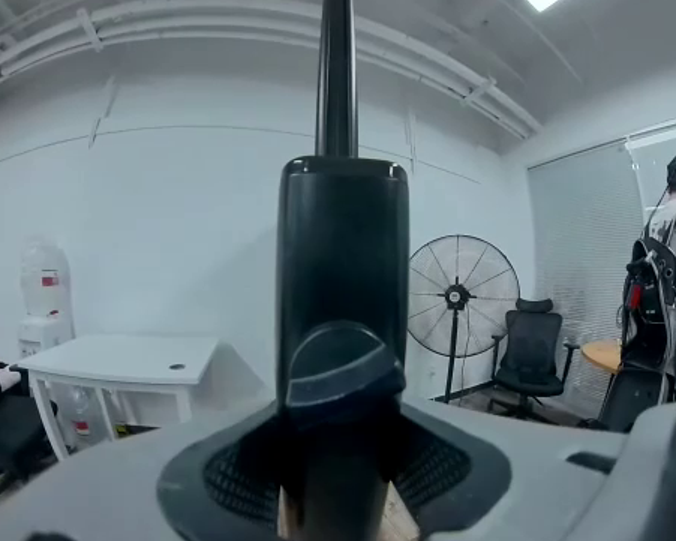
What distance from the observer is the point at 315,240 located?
80 millimetres

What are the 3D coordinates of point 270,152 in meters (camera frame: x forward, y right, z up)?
(1.471, -0.468, 0.837)

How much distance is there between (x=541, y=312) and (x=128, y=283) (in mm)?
3342

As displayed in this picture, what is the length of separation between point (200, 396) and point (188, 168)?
1.54 m

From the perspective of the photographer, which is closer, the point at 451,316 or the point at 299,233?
the point at 299,233

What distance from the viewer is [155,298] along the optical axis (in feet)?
3.95

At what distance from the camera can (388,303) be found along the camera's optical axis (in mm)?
81

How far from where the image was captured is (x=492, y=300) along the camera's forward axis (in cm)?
131.0

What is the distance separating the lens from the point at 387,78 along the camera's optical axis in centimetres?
181.5

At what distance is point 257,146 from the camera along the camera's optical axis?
1.44 meters

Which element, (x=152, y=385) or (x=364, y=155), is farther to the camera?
(x=364, y=155)

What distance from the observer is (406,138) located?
1834 mm

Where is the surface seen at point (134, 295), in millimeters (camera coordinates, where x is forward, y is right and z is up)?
(1158, -1313, -143)

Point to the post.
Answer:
(343, 342)

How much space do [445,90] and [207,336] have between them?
8.801 ft

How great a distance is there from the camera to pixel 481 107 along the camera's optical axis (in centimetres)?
171.6

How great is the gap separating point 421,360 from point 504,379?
0.69m

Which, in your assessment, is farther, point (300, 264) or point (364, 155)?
point (364, 155)
